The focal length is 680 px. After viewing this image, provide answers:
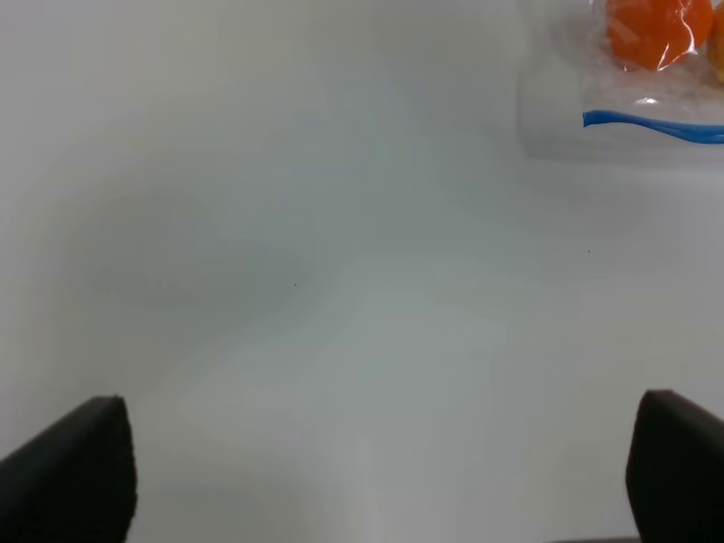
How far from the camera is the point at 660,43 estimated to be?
19.96 inches

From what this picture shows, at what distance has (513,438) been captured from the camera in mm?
403

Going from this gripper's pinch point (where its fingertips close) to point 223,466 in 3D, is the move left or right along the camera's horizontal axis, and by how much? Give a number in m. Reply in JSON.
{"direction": "left", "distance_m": 0.085}

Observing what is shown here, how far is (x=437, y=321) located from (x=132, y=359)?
0.625ft

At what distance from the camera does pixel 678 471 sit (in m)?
0.11

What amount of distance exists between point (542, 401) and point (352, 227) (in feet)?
0.56

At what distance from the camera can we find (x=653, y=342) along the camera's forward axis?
0.44 meters

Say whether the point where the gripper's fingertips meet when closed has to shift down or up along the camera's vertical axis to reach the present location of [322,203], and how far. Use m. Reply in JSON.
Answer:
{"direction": "up", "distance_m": 0.082}

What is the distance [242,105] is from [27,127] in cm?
15.5

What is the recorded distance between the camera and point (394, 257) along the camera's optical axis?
468mm

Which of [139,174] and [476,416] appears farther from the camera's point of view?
[139,174]

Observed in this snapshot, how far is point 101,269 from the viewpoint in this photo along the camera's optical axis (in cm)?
45.2

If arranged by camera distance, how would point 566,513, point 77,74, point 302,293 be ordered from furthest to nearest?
point 77,74, point 302,293, point 566,513

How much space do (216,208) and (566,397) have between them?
0.26m

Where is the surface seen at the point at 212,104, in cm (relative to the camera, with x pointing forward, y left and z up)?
(52.1, 11.8, 12.9)

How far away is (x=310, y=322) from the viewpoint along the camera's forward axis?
439 mm

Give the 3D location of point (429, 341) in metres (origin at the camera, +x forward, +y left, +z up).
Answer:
(0.436, -0.039, -0.042)

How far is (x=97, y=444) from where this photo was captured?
102 mm

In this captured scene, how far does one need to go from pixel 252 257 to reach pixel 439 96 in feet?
0.65

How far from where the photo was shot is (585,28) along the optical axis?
0.58 metres

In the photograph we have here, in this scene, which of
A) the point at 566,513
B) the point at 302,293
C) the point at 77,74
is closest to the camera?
the point at 566,513

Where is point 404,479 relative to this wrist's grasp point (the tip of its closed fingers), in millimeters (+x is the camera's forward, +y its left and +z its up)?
(264, -17, -84)

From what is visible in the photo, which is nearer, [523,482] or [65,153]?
[523,482]

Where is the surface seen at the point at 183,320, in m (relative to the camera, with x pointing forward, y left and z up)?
(0.436, 0.117, -0.028)

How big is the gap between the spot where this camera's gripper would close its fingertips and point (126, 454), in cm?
4.4

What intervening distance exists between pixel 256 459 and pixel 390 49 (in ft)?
1.12

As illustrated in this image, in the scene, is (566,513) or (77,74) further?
(77,74)
